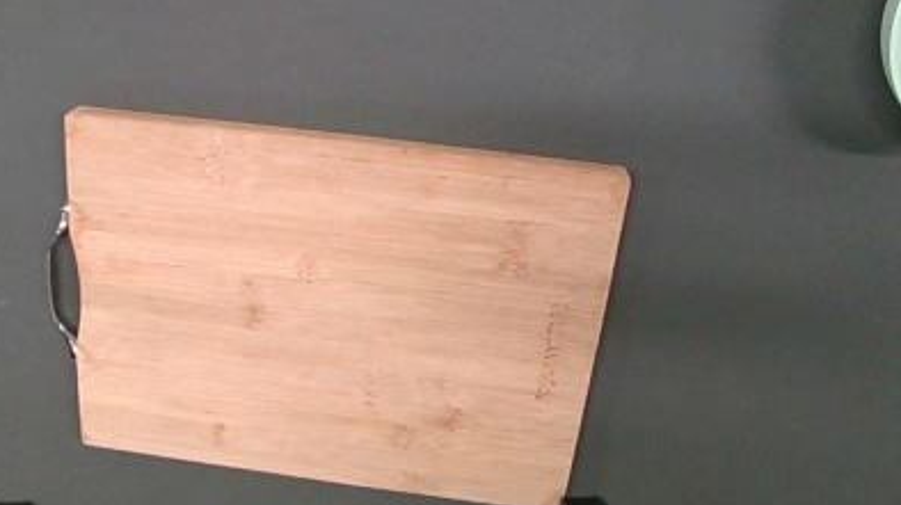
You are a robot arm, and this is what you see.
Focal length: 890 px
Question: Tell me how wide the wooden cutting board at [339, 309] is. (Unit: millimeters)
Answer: 325 mm

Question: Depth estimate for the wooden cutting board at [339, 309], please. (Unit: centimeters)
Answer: 55.0 cm

